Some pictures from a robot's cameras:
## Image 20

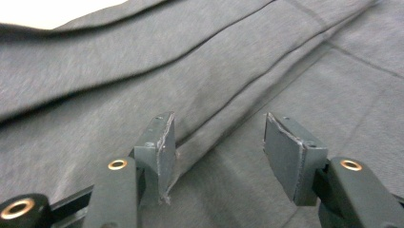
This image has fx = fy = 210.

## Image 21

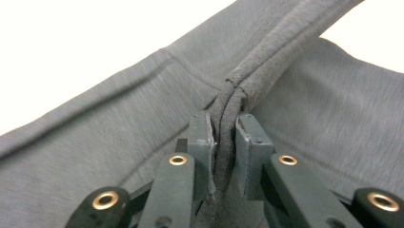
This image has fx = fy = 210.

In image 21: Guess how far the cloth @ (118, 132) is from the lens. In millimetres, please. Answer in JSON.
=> {"result_mm": 161}
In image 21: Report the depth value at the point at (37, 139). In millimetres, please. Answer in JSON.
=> {"result_mm": 159}
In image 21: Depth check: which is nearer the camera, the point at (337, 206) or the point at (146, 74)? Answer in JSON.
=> {"result": "point at (337, 206)"}
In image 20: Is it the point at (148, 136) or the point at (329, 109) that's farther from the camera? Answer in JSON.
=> {"result": "point at (329, 109)"}
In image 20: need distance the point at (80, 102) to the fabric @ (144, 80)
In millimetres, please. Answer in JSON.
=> {"result_mm": 49}
